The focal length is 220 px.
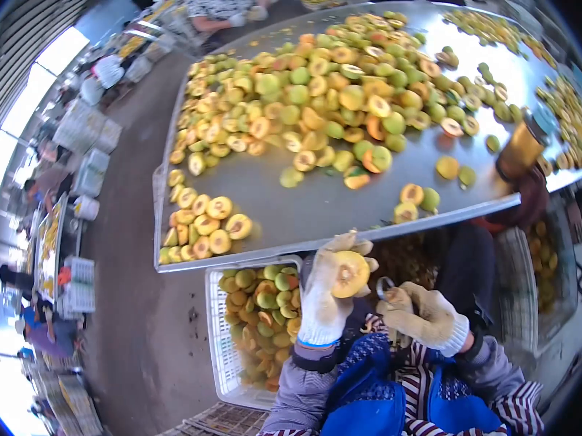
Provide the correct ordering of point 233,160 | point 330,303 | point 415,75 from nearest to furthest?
point 330,303 → point 415,75 → point 233,160

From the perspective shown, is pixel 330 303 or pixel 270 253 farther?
pixel 270 253

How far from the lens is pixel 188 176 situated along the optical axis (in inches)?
29.80

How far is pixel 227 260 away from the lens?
0.531 m

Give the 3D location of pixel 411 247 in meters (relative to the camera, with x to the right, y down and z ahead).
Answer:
(0.442, 0.106, 0.727)

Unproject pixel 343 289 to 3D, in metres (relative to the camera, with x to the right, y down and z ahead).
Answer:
(0.069, 0.093, 0.277)

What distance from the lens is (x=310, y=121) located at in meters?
0.532

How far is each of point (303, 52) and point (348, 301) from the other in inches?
25.42

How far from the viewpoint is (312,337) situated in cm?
26.9

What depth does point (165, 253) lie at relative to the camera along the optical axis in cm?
60.2

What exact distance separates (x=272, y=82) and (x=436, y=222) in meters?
0.559

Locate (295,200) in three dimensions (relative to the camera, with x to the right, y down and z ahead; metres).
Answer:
(0.011, -0.045, 0.579)

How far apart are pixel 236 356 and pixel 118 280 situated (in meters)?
1.225

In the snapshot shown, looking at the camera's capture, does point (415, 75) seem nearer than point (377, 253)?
Yes

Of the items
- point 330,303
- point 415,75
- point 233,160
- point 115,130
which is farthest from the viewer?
point 115,130

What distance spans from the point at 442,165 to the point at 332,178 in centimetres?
29.6

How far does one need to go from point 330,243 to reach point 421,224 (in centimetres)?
23.4

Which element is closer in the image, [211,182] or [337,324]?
[337,324]

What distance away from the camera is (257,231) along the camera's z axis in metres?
0.587

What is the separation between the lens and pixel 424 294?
0.757ft

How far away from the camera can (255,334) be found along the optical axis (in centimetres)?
71.0

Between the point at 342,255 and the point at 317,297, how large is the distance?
63mm

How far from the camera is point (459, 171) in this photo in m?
0.435
